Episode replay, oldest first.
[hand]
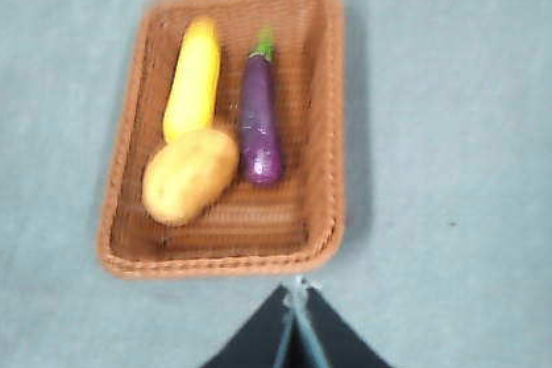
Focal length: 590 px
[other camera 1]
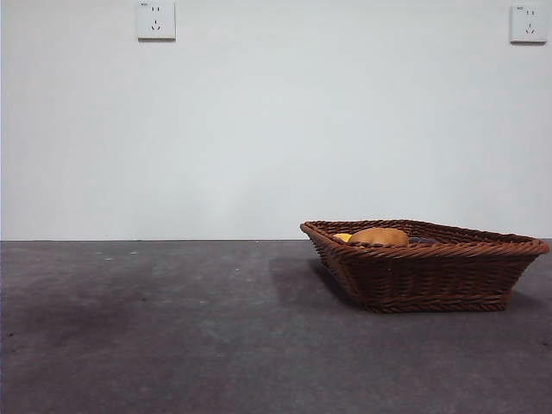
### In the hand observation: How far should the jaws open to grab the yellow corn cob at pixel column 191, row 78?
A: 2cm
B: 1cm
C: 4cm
C

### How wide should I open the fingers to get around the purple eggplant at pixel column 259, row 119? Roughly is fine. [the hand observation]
3cm

